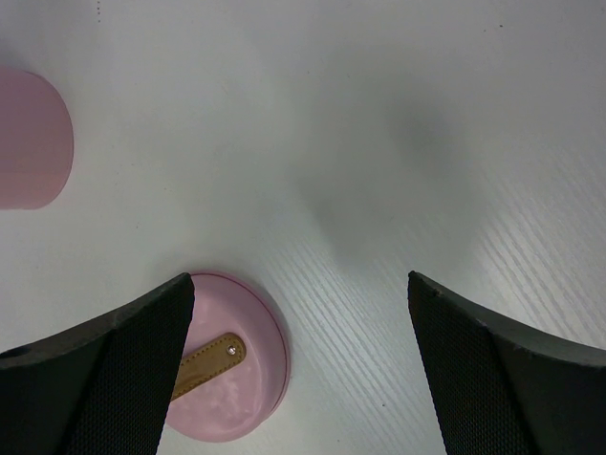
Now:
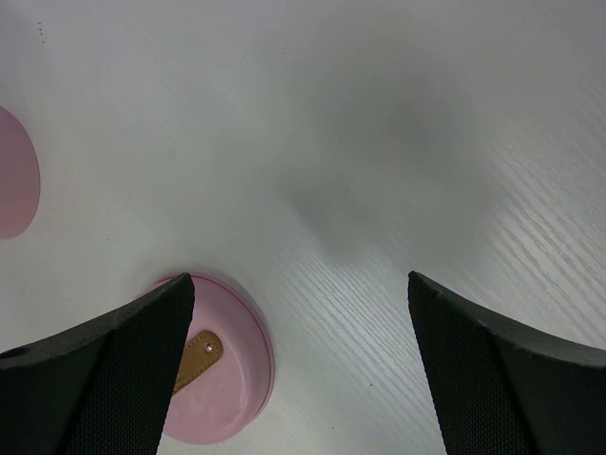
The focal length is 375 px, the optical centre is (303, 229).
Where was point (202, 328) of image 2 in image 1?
[226, 330]
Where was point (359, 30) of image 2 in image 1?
[423, 66]
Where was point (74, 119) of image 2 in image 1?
[118, 102]
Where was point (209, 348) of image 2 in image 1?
[232, 350]
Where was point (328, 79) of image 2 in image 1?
[385, 107]
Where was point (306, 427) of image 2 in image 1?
[311, 434]
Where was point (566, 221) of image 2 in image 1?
[593, 274]
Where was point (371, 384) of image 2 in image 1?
[382, 401]
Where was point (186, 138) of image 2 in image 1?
[233, 140]
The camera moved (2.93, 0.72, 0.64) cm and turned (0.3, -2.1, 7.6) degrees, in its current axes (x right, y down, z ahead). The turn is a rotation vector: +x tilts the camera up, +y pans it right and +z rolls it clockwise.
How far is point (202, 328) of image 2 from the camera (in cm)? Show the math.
In image 1: (226, 330)
Lens distortion: small
With the camera's turn undone = (226, 330) rotated by (-0.3, 2.1, -7.6) degrees = (254, 340)
Shift in x = 254 - 202 = 52 px
Pixels from centre = 254 - 303 = -49 px
Depth = (focal length * move right - pixels from centre * move ahead) / shift = (375 * 2.93 - (-49) * 0.64) / 52 = (1098.75 - (-31.36)) / 52 = 1130.11 / 52 = 21.7 cm
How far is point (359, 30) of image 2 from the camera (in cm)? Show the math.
In image 1: (423, 66)
Lens distortion: small
With the camera's turn undone = (423, 66) rotated by (-0.3, 2.1, -7.6) degrees = (415, 51)
Shift in x = 415 - 359 = 56 px
Pixels from centre = 415 - 303 = 112 px
Depth = (focal length * move right - pixels from centre * move ahead) / shift = (375 * 2.93 - 112 * 0.64) / 56 = (1098.75 - 71.68) / 56 = 1027.07 / 56 = 18.3 cm
